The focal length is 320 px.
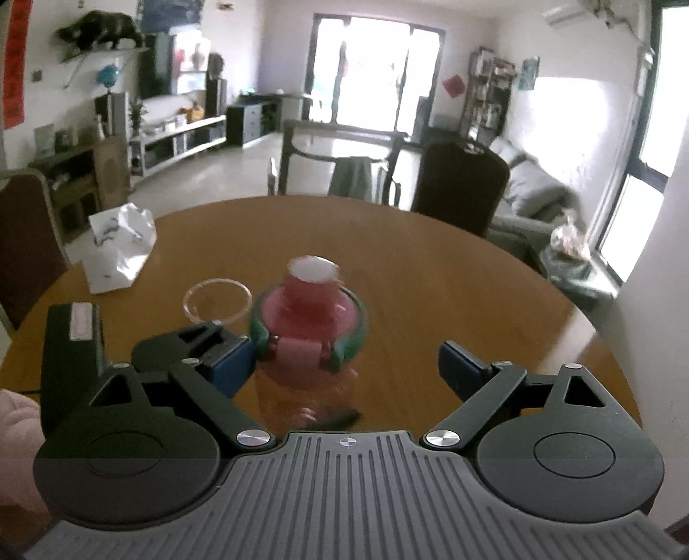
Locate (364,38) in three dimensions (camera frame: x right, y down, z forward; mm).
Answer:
(183, -3349, 3505)

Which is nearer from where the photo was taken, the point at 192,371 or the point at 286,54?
the point at 192,371

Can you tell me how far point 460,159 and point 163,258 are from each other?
43.87 inches

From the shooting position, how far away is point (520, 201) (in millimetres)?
2038

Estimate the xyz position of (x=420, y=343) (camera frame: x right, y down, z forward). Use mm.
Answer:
(93, 83, 418)

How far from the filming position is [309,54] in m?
3.713

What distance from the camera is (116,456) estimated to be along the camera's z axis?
0.147ft

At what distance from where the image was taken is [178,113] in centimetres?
295.1

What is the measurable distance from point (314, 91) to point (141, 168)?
2643 millimetres

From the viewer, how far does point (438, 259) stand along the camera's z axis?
1.978ft

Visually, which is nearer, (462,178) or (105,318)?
(105,318)

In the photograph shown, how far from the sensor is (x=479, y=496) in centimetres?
4.5

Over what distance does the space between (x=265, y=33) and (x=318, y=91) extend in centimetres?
135.3

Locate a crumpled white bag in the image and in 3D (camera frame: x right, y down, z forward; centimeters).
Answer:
(121, 246), at (-35.7, -5.5, 40.6)

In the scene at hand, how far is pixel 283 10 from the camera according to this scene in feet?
11.123

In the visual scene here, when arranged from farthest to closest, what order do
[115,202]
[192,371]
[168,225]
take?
[115,202], [168,225], [192,371]

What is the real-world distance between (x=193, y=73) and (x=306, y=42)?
1718 mm

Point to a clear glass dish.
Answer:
[216, 301]

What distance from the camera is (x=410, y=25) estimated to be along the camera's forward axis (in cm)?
329.7
